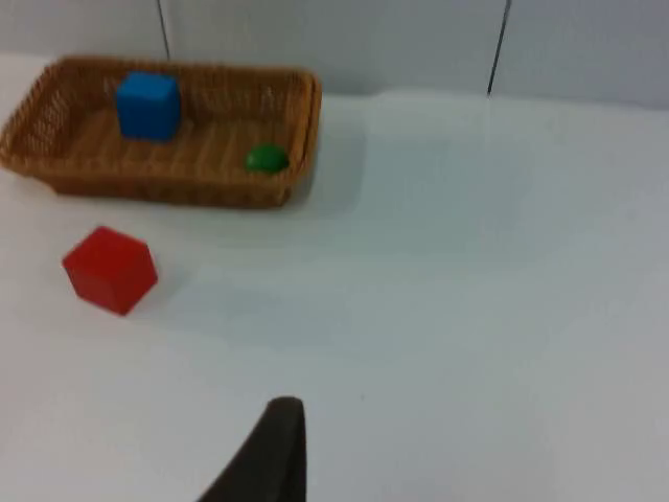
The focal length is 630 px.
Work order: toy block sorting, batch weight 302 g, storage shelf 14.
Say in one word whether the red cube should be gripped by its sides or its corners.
Sides
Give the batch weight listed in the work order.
302 g
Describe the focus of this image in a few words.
Slightly soft and blurry
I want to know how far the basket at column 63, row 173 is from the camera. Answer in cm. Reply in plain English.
Around 58.1 cm.
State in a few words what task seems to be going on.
Sorting blocks into a basket
